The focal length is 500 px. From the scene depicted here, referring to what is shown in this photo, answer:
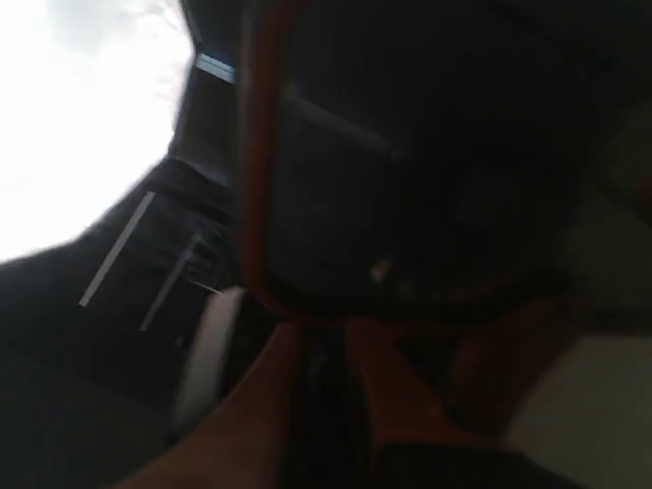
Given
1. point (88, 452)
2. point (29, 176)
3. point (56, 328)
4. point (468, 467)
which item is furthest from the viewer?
point (56, 328)

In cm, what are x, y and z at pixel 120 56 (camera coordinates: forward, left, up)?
(102.9, 41.5, 33.9)

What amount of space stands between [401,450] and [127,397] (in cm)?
144.0

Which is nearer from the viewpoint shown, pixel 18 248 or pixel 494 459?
pixel 494 459

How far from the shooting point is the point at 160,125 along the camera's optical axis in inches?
49.30

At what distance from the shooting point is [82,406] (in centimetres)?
130.5

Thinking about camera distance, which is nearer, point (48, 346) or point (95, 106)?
point (95, 106)

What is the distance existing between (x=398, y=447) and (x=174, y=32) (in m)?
1.260

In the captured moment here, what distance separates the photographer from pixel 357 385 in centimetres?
9.7

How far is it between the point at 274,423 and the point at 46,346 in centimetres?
154.7

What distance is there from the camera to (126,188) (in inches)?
47.04

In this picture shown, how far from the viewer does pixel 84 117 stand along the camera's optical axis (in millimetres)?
989

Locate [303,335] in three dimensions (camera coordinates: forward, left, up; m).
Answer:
(0.107, 0.005, -0.024)

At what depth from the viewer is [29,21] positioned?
805 millimetres

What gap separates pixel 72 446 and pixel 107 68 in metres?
0.918

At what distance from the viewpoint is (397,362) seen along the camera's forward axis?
0.307 feet

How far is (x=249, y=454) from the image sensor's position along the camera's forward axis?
67 mm
